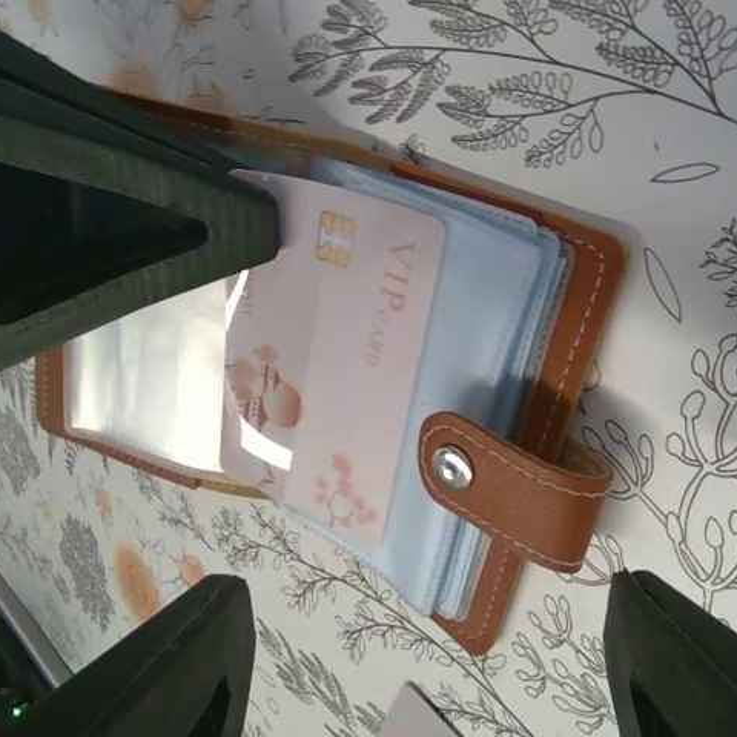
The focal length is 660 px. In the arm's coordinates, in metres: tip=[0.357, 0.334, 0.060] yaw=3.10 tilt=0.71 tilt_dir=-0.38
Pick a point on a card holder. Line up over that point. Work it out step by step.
Card holder: at (527, 490)
Going straight down, the gripper lands at: (559, 524)
Offset right in the image ≈ -0.005 m
Offset up in the image ≈ 0.006 m
Image right, in the arm's axes = (cos(yaw), sin(yaw)) = (cos(3.10), sin(3.10)) = (-0.999, 0.042)
Image up, in the arm's axes = (-sin(yaw), cos(yaw)) = (-0.042, -0.999)
Move = offset right × image right + offset up × image up = -0.005 × (-0.999, 0.042) + 0.006 × (-0.042, -0.999) = (0.005, -0.006) m
New position = tip + move = (0.357, 0.334) + (0.005, -0.006) = (0.362, 0.328) m
Distance to move = √(0.005² + (-0.006)²) = 0.008 m
Already lined up (within 0.02 m)? 0.008 < 0.02, so yes
